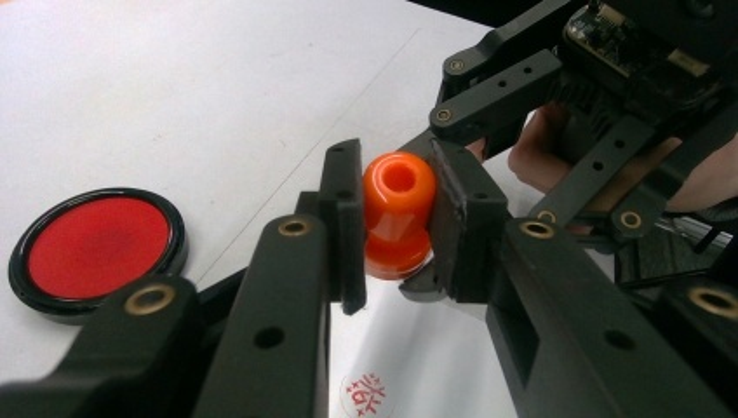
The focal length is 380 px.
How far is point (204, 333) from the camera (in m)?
0.065
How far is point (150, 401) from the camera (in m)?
0.048
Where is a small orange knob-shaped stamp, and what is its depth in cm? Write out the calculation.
Location: (397, 176)
Opposite edges: (399, 152), (399, 277)
Span in pixels = 277 − 152 = 125 px
Actual span ≈ 3.6 cm
Depth = focal length × actual span ÷ span in pixels = 380 × 3.6 ÷ 125 = 10.9 cm
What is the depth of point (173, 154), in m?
0.229
